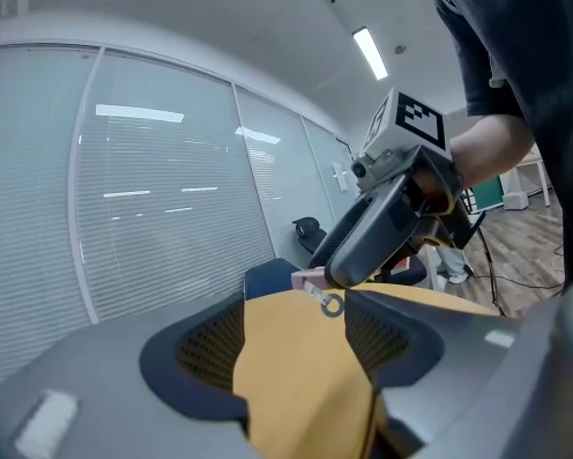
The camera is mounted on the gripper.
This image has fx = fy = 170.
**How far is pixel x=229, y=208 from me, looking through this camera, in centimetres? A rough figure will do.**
108

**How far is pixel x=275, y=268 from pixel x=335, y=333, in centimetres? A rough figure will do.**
77

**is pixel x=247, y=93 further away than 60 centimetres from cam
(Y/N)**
Y

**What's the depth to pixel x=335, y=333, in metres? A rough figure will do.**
0.35

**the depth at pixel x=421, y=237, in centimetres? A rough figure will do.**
14

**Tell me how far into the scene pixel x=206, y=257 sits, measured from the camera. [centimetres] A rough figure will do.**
92

